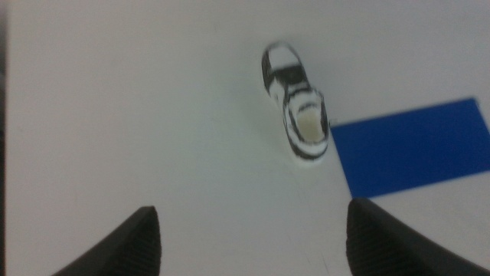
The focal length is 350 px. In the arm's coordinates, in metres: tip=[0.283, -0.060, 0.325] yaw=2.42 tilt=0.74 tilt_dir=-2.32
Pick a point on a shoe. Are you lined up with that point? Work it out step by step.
Shoe: at (298, 99)
Spot straight below the gripper: (249, 255)
Error right in the picture ≈ 0.059 m
Error up in the picture ≈ 0.154 m
Picture right, in the arm's axes = (cos(yaw), sin(yaw)) = (cos(2.42), sin(2.42)) = (-0.751, 0.661)
Picture up, in the arm's axes = (-sin(yaw), cos(yaw)) = (-0.661, -0.751)
Move = error right * picture right + error up * picture up = 0.059 * (-0.751, 0.661) + 0.154 * (-0.661, -0.751) = (-0.146, -0.077) m
New position = tip + move = (0.283, -0.060) + (-0.146, -0.077) = (0.137, -0.137) m
Length of the move = sqrt((-0.146)^2 + (-0.077)^2) = 0.165 m
Lined up (within 0.02 m)? 0.165 >= 0.02, so no
